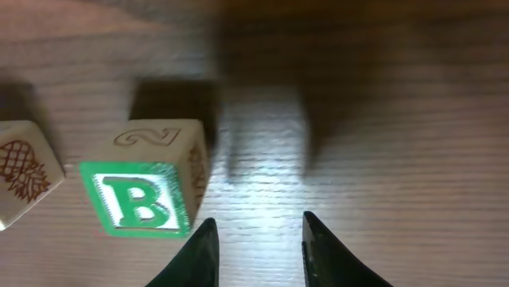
The lateral correction needed for the pineapple-faced cube at (24, 179) is to the left.
The distance from the camera to the pineapple-faced cube at (24, 179) comes out to 0.10 m.
